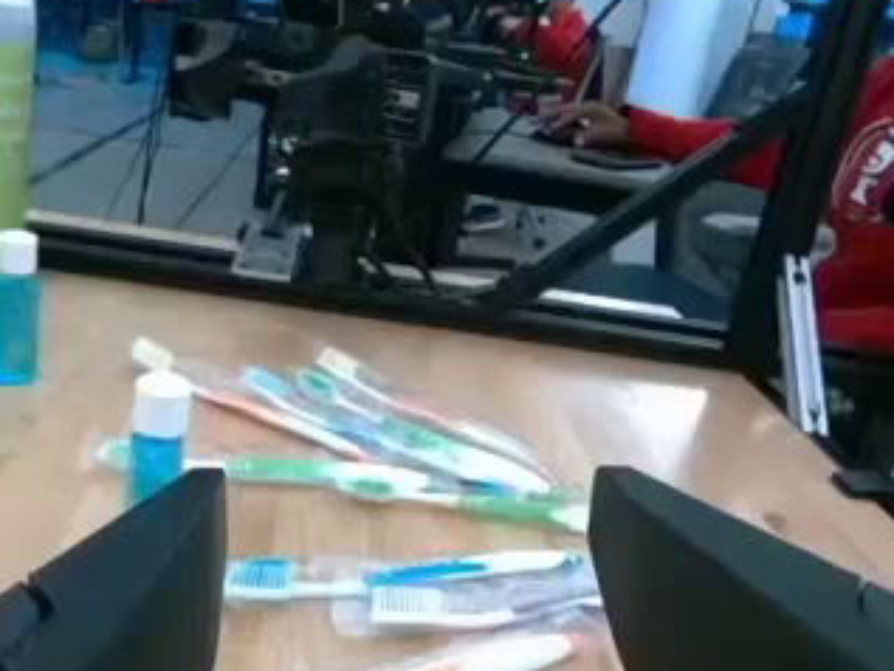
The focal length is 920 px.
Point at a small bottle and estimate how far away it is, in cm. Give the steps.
Pixel: (15, 288)
Edge pixels: (14, 229), (14, 384)
Size in pixels = 384 − 229 = 155 px
Actual size ≈ 9.4 cm
Depth = focal length × actual size ÷ size in pixels = 920 × 9.4 ÷ 155 = 55.8 cm
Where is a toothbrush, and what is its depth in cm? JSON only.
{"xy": [492, 663], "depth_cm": 36.5}
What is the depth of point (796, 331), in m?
0.709
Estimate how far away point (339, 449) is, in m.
0.528
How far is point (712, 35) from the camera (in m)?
4.668
